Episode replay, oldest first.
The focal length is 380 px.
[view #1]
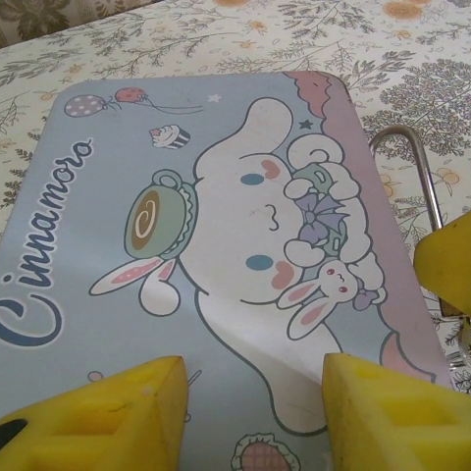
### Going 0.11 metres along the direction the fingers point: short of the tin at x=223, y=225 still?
no

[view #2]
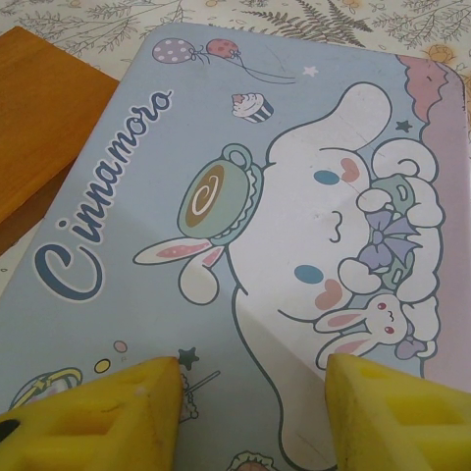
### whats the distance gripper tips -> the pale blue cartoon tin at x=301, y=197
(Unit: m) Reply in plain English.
Estimated at 0.059 metres.

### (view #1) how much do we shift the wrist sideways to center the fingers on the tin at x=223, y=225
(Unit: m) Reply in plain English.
Close to 0.009 metres to the left.

